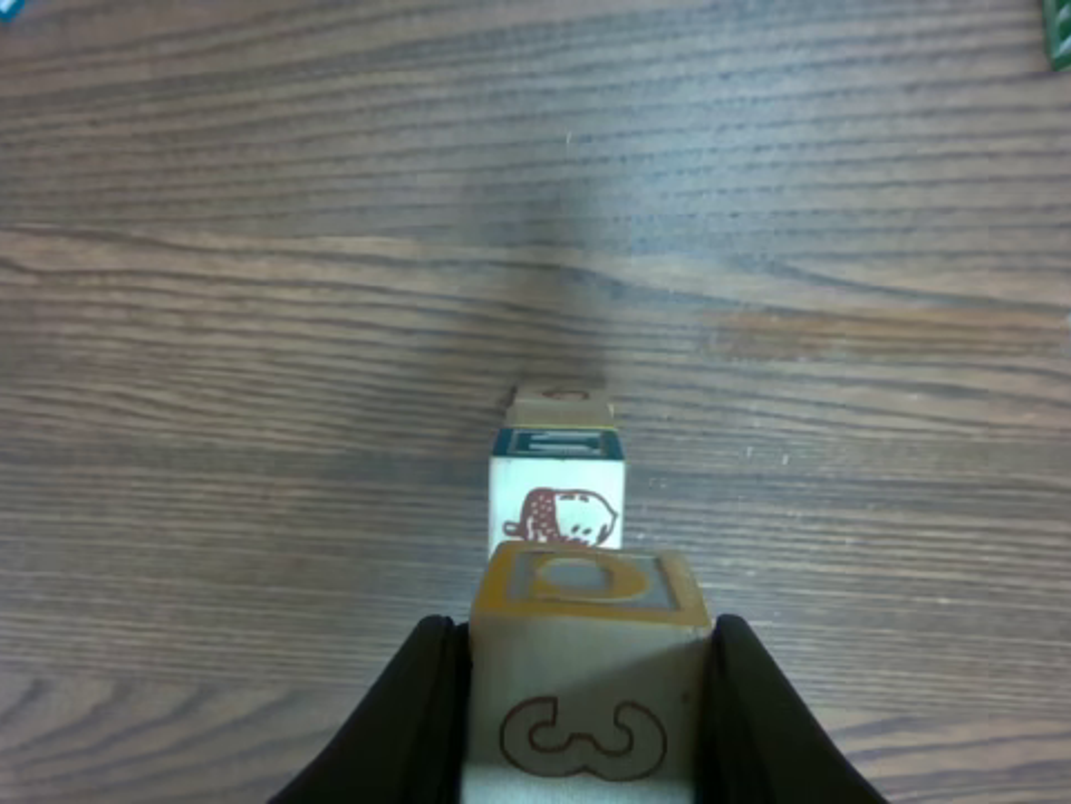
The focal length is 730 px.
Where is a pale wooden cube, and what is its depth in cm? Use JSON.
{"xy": [592, 624], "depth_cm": 8.3}
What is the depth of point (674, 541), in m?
0.256
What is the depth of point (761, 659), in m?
0.079
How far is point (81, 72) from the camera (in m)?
0.228
